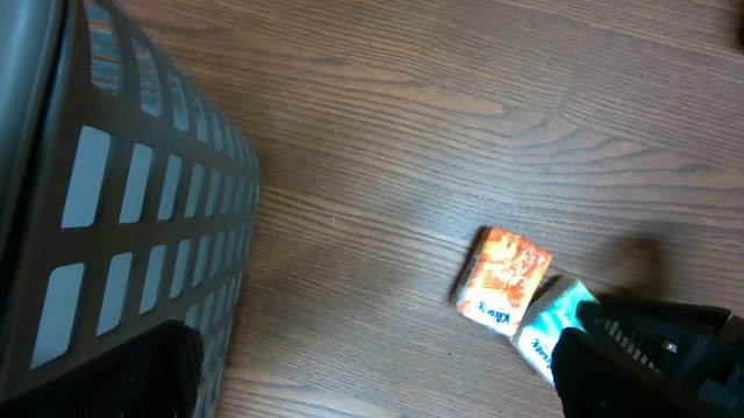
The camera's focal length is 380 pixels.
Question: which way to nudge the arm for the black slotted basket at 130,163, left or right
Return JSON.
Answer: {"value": "left"}

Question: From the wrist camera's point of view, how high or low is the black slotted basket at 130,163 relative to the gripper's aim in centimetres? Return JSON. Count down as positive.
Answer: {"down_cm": -3.4}

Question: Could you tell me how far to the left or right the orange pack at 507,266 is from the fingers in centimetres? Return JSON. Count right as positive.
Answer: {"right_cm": 10.7}

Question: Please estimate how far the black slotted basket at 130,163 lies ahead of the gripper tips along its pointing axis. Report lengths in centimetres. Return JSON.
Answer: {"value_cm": 4.1}

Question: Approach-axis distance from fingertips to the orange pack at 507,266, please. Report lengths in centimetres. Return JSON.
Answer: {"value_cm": 18.2}

